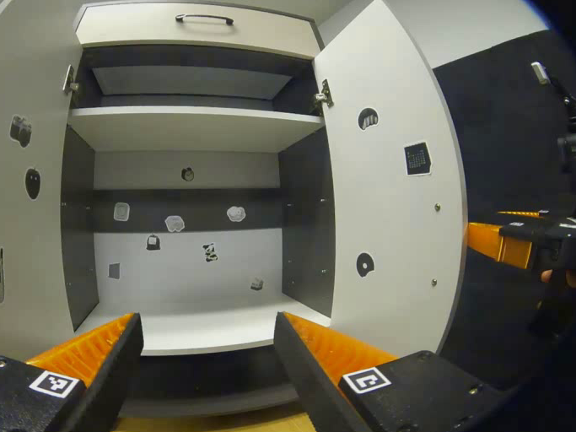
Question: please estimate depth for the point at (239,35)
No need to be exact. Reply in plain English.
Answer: From where the picture was taken, the point at (239,35) is about 0.39 meters away.

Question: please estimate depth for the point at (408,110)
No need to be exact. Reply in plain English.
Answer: From where the picture was taken, the point at (408,110) is about 0.30 meters away.

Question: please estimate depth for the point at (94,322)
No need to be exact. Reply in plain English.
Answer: From where the picture was taken, the point at (94,322) is about 0.38 meters away.

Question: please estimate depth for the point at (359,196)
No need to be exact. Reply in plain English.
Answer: From where the picture was taken, the point at (359,196) is about 0.41 meters away.

